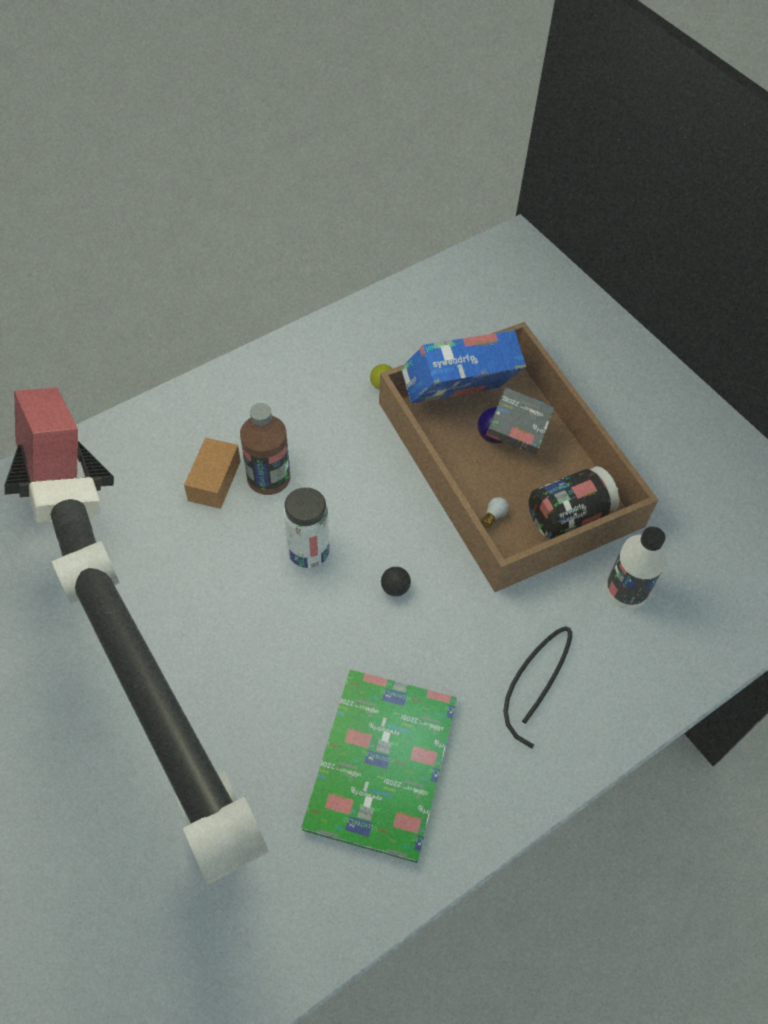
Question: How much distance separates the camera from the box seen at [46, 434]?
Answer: 1.28 metres

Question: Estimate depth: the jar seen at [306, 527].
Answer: 1.31 metres

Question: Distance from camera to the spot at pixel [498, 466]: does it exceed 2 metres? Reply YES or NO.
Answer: NO

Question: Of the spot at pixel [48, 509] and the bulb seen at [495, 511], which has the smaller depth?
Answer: The spot at pixel [48, 509]

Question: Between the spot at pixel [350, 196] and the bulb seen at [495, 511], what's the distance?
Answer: 2.08 metres

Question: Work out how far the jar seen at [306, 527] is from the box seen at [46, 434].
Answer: 0.36 metres

